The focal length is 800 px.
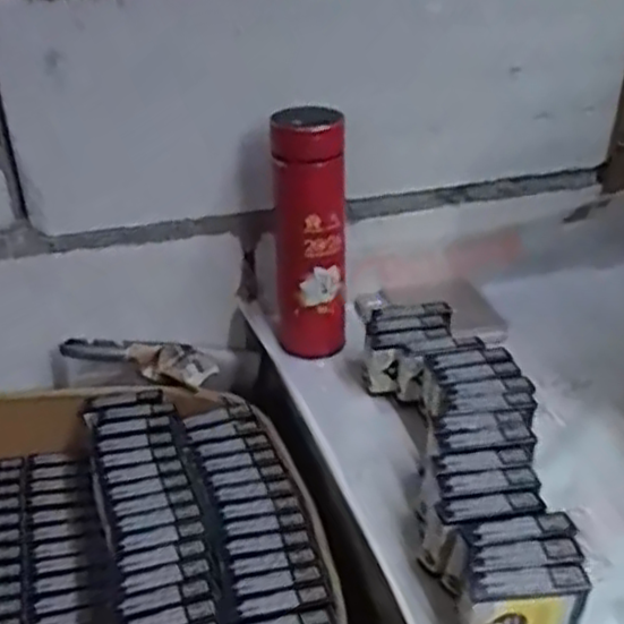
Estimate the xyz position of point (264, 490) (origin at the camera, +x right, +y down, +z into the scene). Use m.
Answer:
(-0.039, 0.147, 0.655)

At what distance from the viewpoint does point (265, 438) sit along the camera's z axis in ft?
2.336

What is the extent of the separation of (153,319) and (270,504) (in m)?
0.279

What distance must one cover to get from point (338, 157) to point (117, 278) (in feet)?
0.818

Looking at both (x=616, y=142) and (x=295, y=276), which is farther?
(x=616, y=142)

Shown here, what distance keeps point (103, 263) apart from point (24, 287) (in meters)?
0.076

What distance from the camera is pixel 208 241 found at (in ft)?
2.604

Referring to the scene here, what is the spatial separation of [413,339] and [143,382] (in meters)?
0.265

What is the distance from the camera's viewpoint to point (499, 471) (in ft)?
1.805

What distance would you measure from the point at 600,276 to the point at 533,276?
0.252ft

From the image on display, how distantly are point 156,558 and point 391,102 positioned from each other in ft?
1.629

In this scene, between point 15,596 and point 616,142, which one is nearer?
point 15,596

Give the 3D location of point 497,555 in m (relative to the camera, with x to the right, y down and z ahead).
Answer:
(0.113, 0.148, 0.481)

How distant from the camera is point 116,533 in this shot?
609 mm

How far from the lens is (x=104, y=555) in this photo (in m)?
0.659

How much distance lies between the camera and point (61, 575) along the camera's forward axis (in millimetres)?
647

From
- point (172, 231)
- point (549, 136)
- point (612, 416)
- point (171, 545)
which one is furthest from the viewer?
point (549, 136)

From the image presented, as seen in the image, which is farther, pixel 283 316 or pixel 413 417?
pixel 283 316

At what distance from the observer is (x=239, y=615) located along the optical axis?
1.785ft

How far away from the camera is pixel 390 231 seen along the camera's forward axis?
0.848m

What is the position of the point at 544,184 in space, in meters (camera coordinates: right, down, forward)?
(0.256, -0.141, 0.882)

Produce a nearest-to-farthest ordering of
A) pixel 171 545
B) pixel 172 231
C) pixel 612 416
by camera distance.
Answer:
pixel 171 545, pixel 612 416, pixel 172 231

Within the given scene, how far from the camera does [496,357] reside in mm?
681
